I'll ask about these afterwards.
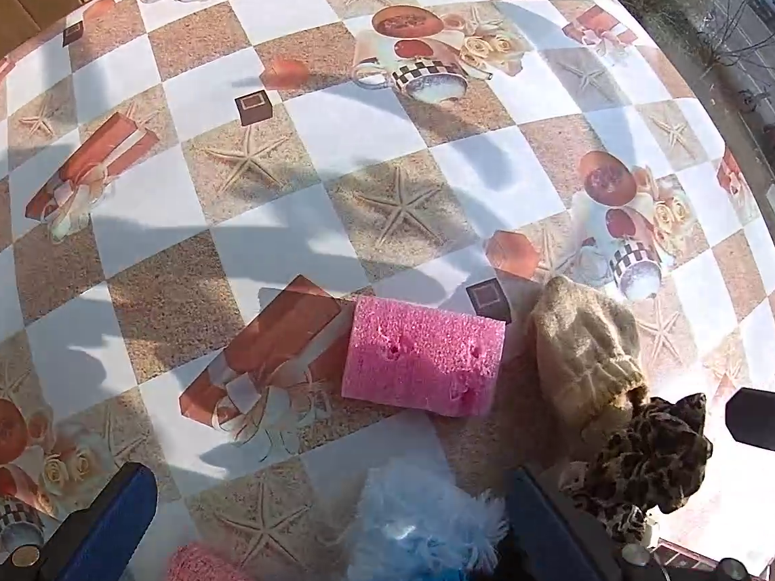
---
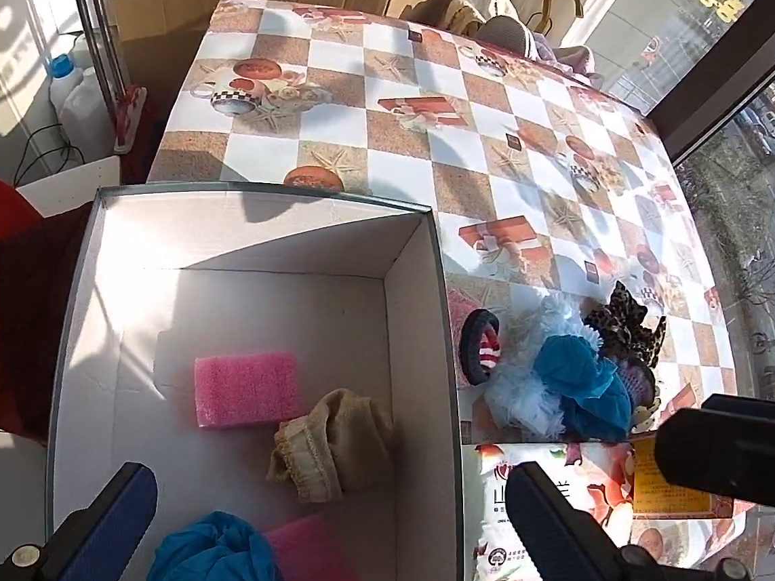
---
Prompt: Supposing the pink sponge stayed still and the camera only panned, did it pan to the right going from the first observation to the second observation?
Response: Yes

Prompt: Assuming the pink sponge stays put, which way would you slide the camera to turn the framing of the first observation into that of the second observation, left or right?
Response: Right

